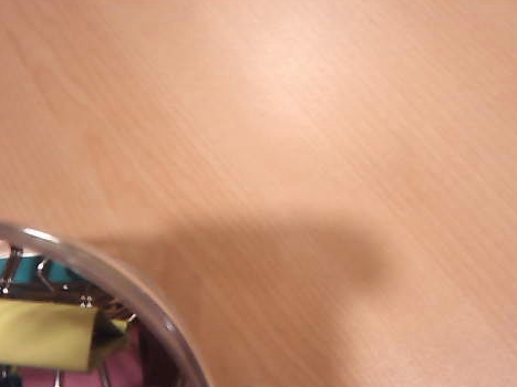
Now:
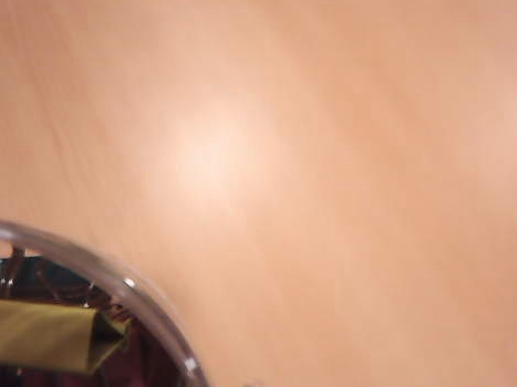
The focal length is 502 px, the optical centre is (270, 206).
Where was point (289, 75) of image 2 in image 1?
out of view
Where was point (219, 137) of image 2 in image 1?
out of view
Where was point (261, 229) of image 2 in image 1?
out of view
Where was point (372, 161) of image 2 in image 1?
out of view
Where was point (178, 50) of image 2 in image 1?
out of view
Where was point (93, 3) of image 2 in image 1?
out of view
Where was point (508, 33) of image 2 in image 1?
out of view
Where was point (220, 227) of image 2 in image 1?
out of view
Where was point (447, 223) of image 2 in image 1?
out of view
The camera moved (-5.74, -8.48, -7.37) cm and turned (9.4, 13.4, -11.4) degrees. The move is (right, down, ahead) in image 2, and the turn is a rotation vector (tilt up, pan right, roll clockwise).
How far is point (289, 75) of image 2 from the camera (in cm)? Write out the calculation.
Same point in image 1: out of view, so can't triangulate
Depth ~ 35.6 cm
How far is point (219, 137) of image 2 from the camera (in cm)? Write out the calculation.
Same point in image 1: out of view, so can't triangulate
Depth ~ 32.7 cm
